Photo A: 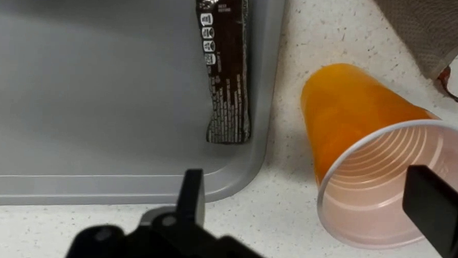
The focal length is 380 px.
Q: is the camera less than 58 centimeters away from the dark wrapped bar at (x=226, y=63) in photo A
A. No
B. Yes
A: B. Yes
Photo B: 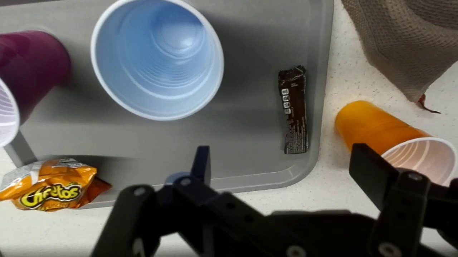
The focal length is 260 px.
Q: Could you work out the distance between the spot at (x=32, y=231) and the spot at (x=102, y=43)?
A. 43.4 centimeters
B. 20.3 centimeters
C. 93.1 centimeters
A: A. 43.4 centimeters
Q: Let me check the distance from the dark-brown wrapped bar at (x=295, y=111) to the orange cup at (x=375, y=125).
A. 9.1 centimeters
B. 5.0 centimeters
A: A. 9.1 centimeters
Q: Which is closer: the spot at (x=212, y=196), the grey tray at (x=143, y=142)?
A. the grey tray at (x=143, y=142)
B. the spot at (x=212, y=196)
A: B. the spot at (x=212, y=196)
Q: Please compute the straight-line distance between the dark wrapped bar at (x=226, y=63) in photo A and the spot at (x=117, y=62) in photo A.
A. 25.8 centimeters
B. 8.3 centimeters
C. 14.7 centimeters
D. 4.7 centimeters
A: B. 8.3 centimeters
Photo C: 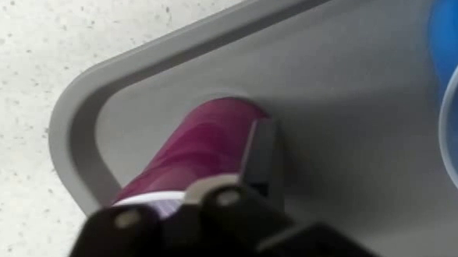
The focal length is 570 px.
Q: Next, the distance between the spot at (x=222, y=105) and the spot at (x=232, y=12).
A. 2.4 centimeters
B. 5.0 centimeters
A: B. 5.0 centimeters
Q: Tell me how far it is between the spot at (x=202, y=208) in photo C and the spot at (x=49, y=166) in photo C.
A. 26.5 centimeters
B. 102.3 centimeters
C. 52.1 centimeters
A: A. 26.5 centimeters
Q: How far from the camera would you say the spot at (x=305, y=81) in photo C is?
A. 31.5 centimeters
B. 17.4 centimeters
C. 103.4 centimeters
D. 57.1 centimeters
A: A. 31.5 centimeters
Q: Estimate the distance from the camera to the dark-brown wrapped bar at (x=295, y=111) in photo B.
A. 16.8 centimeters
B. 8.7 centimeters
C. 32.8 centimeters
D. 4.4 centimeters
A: C. 32.8 centimeters
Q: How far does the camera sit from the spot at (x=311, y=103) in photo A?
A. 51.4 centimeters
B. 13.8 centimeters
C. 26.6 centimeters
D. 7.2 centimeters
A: C. 26.6 centimeters
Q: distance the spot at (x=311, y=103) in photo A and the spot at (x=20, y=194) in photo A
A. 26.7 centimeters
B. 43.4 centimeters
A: A. 26.7 centimeters
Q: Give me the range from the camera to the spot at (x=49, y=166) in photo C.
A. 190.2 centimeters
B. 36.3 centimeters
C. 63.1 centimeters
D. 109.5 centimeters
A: B. 36.3 centimeters
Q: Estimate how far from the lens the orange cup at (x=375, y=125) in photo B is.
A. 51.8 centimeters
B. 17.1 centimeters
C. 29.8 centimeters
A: C. 29.8 centimeters
